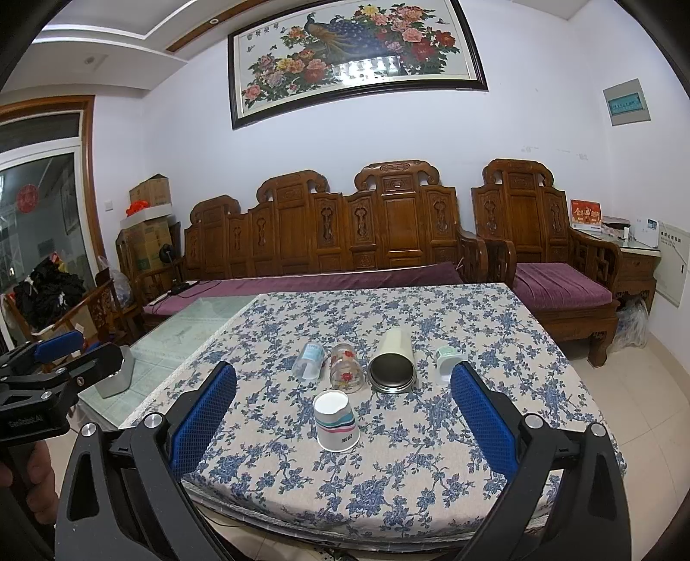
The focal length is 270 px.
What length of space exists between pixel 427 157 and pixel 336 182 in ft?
1.972

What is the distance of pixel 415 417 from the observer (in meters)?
0.408

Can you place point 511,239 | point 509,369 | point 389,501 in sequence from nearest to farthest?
point 389,501 < point 509,369 < point 511,239

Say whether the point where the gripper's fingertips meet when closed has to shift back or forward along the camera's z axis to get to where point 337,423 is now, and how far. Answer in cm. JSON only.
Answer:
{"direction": "forward", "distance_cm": 21.9}

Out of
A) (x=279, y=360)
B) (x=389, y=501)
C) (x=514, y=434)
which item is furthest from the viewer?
(x=279, y=360)

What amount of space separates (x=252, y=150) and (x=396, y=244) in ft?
4.045

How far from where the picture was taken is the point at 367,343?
0.652 meters

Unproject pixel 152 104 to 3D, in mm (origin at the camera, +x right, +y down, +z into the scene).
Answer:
(-1922, -1878, 1646)

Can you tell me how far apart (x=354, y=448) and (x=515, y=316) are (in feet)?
1.904

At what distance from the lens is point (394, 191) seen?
1518mm

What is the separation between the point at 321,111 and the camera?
146.4 cm

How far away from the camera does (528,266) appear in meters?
1.247

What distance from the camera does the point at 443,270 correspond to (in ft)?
4.558

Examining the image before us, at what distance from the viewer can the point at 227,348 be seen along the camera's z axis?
70.5cm

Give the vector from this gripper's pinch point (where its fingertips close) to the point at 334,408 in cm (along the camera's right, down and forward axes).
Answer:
(-1.4, 13.0, 22.2)

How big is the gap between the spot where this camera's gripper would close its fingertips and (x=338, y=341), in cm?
55.3

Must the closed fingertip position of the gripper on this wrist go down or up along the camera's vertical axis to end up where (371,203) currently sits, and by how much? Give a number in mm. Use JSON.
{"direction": "up", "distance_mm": 572}

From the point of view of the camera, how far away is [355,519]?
9.79 inches

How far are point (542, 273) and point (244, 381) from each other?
1.425 metres

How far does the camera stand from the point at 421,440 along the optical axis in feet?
1.173

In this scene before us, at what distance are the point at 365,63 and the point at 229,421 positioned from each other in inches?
77.59

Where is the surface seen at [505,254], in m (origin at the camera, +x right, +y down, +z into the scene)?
(0.670, -0.149, 0.949)

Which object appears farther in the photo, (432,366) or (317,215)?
(317,215)

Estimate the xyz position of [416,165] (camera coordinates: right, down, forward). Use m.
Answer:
(0.441, -0.760, 1.439)

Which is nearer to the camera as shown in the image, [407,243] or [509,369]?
[509,369]

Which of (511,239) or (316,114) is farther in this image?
(316,114)

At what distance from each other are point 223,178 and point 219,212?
10.45 inches
